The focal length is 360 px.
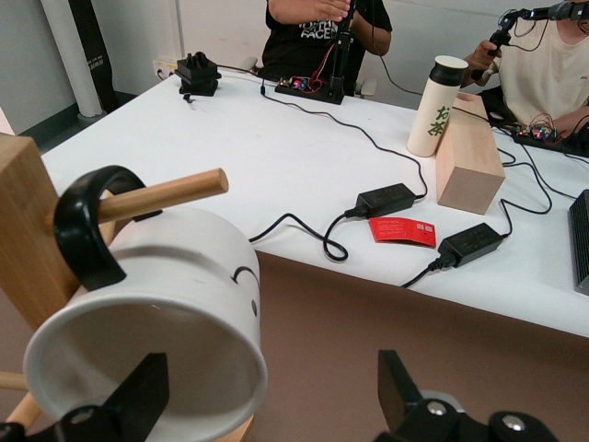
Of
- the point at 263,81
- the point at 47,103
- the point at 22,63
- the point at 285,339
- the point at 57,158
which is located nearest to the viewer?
the point at 285,339

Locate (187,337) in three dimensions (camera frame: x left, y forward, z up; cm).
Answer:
(6.4, 20.5, -6.5)

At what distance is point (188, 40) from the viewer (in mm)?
2024

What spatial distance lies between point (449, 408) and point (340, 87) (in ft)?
3.337

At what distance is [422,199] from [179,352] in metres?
0.628

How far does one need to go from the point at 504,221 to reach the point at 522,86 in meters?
1.012

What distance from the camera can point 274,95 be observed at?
1.024 meters

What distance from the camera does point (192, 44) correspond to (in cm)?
203.4

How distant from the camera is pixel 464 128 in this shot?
30.47 inches

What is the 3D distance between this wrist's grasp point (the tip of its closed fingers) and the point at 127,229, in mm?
95

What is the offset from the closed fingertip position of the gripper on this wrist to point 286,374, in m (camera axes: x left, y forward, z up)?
(0.003, 0.256, -0.114)

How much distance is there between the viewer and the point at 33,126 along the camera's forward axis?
1873 mm

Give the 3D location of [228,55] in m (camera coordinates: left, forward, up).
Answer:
(0.394, 2.028, 0.968)

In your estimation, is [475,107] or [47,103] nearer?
[475,107]

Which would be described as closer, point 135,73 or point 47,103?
point 47,103

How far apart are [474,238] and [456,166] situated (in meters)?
0.143

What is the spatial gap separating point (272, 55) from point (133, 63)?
3.904 feet

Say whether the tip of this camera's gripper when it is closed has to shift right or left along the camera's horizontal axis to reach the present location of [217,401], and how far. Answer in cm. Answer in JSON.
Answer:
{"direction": "left", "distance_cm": 3.1}

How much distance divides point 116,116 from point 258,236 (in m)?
0.530

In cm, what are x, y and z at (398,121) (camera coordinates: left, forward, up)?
(-28.0, 98.2, 28.7)

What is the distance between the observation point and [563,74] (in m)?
1.319

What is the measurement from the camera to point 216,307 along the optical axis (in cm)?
14.2

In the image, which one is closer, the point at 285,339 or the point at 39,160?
the point at 39,160

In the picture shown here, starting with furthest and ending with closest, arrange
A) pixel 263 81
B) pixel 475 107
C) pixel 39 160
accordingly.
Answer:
1. pixel 263 81
2. pixel 475 107
3. pixel 39 160

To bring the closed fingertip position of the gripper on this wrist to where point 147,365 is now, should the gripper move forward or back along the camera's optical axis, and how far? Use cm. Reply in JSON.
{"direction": "back", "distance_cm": 2.8}

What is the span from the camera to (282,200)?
67.7 centimetres

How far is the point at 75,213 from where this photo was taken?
13.3cm
